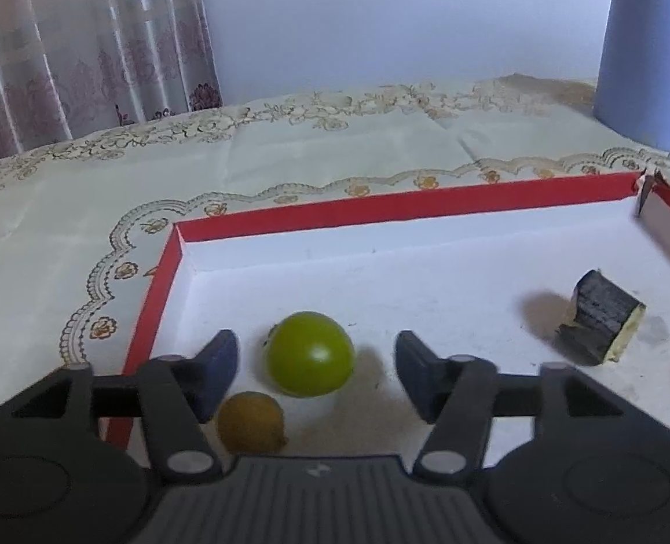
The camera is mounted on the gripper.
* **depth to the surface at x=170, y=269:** 0.213m
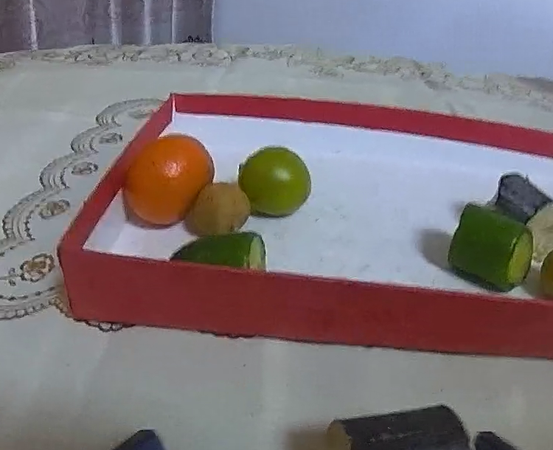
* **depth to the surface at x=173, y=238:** 0.263m
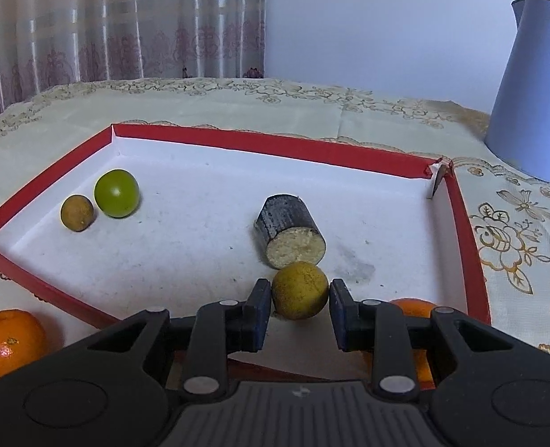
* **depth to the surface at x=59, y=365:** 0.057m
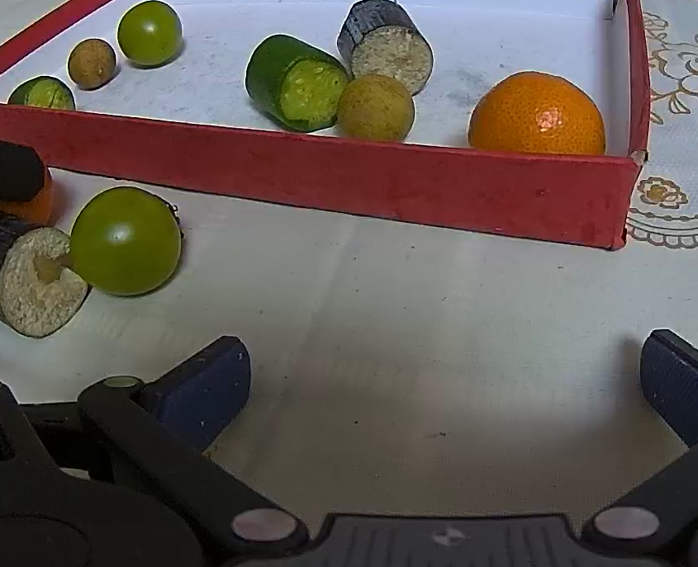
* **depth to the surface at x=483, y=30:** 0.296m
